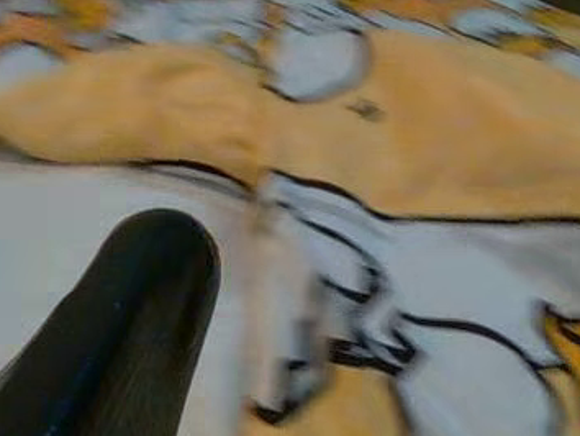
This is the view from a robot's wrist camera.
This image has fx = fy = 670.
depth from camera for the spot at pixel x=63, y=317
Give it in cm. 7.5 cm, roughly.
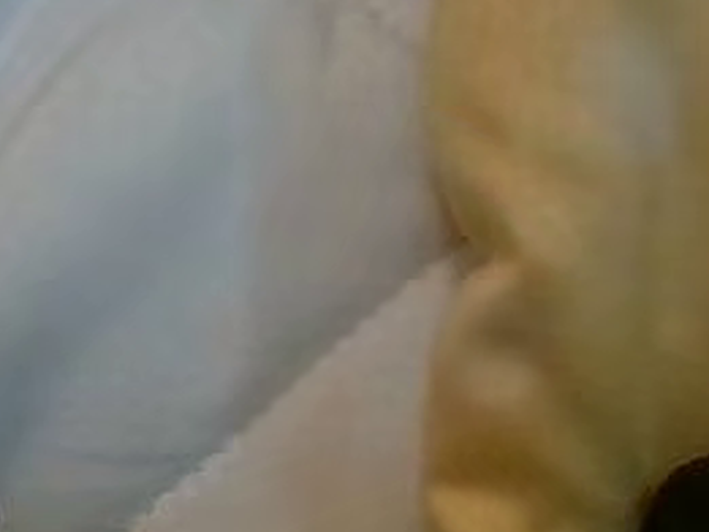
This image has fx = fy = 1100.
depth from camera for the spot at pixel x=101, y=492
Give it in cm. 11.2 cm, roughly.
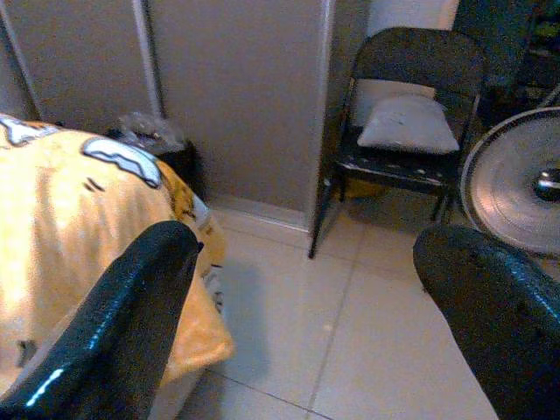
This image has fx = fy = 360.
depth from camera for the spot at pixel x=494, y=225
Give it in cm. 108.5 cm, roughly.
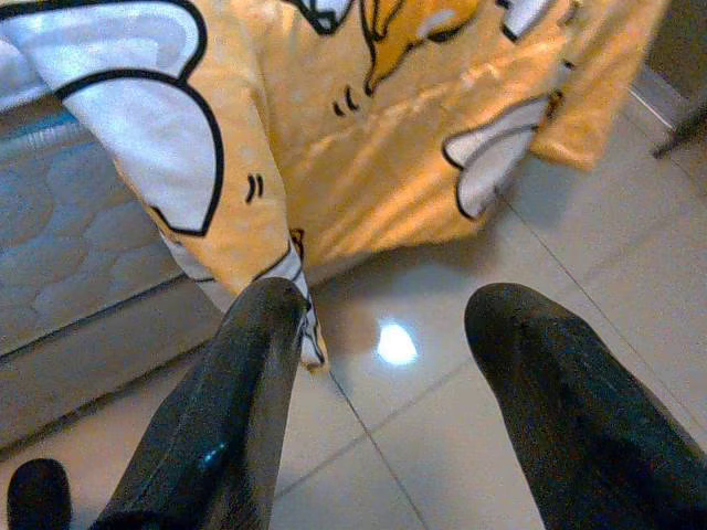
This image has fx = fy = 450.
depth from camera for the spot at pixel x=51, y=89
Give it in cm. 25.4 cm, roughly.
